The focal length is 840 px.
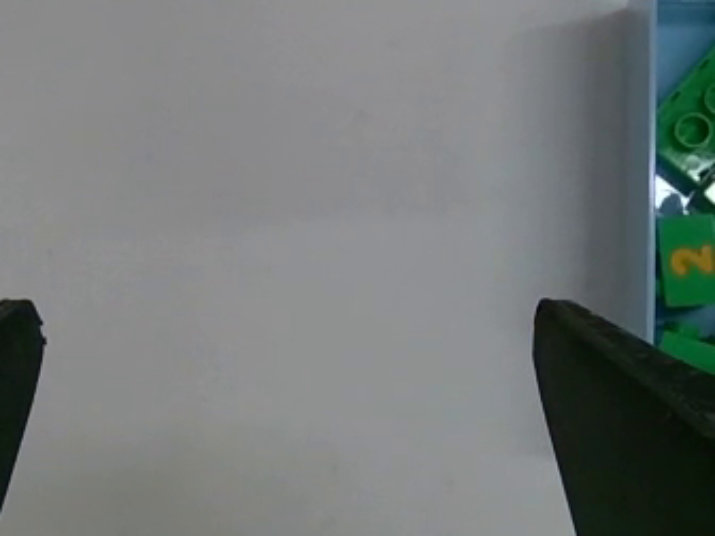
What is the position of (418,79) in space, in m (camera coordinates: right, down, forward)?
(0.025, -0.080, 0.351)

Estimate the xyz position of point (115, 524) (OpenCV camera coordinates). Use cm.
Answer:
(-10.4, 11.0, 35.8)

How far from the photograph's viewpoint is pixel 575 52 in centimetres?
34.1

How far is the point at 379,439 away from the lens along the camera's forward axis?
1.122ft

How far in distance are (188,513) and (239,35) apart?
209mm

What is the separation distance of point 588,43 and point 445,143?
0.231 feet

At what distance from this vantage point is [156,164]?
0.368 metres

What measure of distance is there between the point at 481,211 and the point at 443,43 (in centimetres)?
7.4

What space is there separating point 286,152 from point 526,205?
104 mm

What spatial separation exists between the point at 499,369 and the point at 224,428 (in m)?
0.117

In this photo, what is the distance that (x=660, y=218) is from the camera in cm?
30.0

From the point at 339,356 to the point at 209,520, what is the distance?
88mm

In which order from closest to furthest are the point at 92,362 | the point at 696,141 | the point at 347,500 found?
the point at 696,141, the point at 347,500, the point at 92,362

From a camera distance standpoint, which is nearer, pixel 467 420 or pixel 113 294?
pixel 467 420

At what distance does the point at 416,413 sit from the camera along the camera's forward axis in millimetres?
341

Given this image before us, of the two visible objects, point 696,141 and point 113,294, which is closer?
point 696,141

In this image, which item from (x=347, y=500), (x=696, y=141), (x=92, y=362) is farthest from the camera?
(x=92, y=362)

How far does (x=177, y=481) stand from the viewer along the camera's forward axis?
1.164 feet

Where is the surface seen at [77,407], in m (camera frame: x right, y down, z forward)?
(-0.124, 0.062, 0.365)

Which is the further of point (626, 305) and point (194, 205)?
point (194, 205)

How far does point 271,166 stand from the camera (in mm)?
359

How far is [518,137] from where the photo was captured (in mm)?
343

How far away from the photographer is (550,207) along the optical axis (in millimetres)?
338
